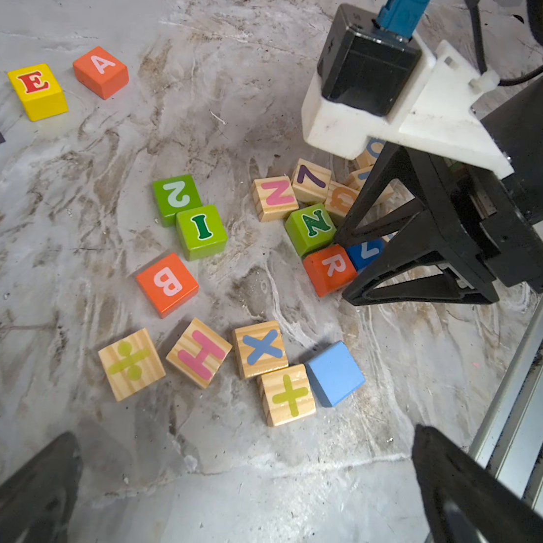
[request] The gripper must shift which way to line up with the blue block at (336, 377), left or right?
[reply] Right.
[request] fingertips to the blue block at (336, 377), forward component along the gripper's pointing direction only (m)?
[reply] 0.100 m.
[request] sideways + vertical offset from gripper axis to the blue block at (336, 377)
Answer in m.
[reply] 0.057 m right and 0.076 m down.
